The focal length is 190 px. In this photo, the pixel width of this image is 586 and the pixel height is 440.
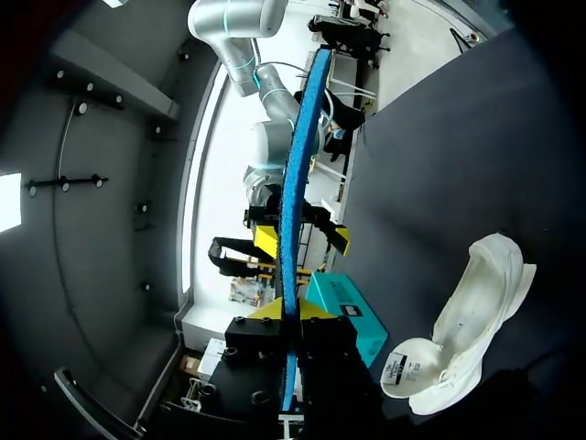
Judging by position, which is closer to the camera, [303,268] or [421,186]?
[421,186]

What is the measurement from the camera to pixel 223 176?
304.0cm

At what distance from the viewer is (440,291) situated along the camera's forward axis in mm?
254

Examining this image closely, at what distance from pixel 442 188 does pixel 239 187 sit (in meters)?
3.056

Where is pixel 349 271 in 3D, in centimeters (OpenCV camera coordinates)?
(22.0, 17.9, 70.2)

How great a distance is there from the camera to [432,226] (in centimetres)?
31.4

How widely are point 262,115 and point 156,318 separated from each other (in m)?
4.271

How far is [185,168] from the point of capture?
2638 millimetres

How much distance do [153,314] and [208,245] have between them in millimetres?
1947

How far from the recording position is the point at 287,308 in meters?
0.094

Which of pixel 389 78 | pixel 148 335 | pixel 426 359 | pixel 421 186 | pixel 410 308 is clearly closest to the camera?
pixel 426 359

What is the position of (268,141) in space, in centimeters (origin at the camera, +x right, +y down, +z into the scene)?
(-4.7, -17.1, 37.3)

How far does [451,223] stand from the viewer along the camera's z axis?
26.0cm

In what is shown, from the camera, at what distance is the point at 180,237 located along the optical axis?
9.233 ft

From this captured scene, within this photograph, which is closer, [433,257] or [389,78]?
[433,257]

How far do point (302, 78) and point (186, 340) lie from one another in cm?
532.5

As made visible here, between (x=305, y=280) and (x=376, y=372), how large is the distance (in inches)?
108.09

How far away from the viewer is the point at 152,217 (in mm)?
2699

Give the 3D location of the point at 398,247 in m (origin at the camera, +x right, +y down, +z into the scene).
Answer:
(0.265, 0.055, 0.425)

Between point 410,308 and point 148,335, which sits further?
point 148,335

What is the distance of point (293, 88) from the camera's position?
9.109ft

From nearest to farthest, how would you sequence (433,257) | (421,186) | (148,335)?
(433,257) < (421,186) < (148,335)

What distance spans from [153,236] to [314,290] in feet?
10.572
